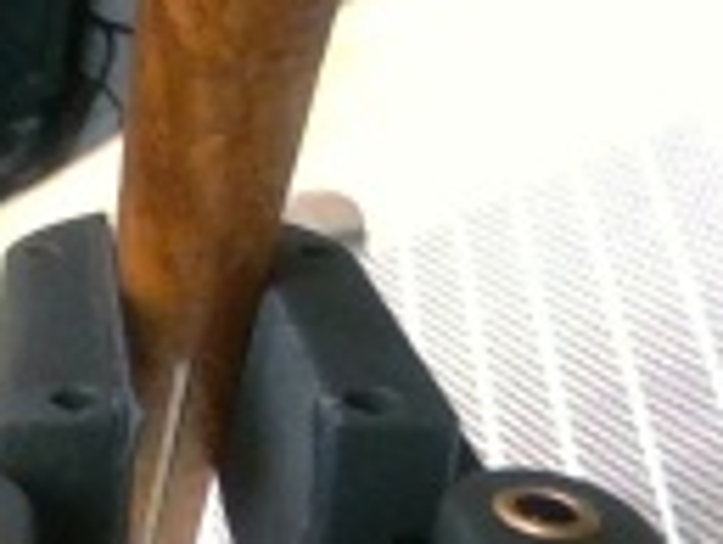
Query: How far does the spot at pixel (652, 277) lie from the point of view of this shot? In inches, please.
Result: Looks like 9.1 in.
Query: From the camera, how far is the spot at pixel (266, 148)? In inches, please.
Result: Around 3.2 in.
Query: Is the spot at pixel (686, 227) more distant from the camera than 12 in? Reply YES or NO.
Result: NO
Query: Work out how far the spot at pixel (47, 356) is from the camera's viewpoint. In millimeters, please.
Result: It's roughly 83 mm from the lens.
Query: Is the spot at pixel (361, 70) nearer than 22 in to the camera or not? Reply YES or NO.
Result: YES
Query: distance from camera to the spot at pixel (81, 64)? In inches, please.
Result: 68.7 in or so.
